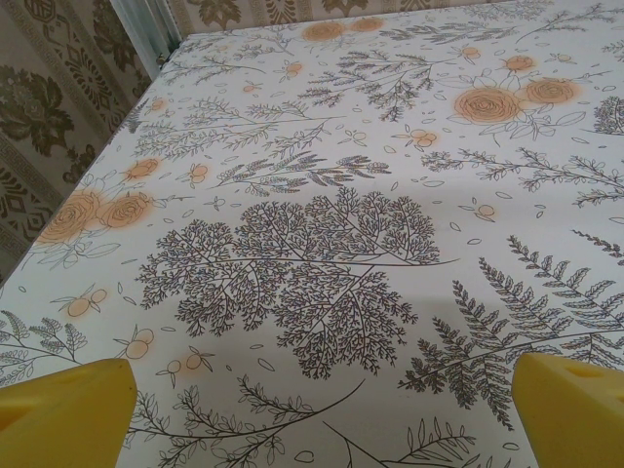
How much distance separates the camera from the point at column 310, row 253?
about 195 millimetres
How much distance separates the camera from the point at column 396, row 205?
about 206 millimetres
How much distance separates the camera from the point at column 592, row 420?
about 66 millimetres
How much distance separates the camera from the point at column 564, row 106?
about 234 millimetres
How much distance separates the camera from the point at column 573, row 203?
about 188 millimetres
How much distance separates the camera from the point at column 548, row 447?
about 79 millimetres
